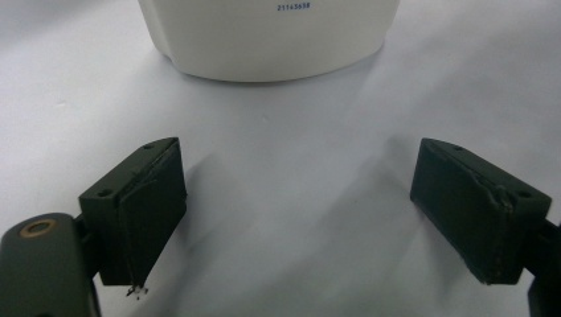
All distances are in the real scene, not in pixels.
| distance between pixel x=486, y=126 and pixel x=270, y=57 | 9.1 cm |
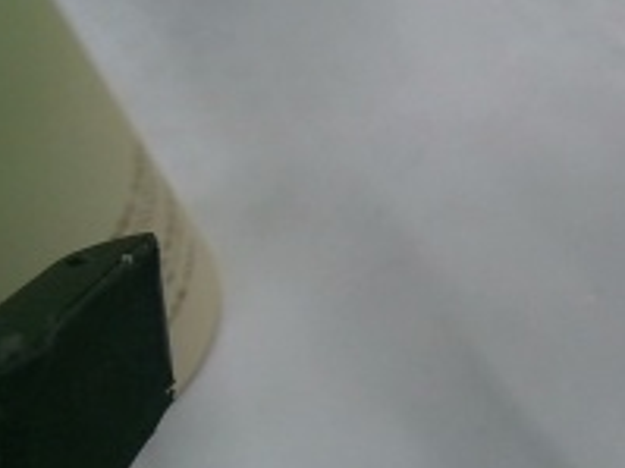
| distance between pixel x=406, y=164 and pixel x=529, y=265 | 5.1 cm |
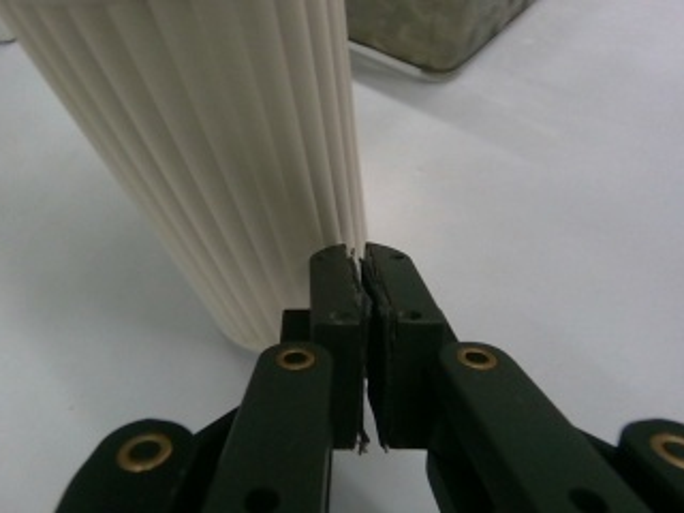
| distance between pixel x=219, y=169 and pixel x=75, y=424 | 10.2 cm |
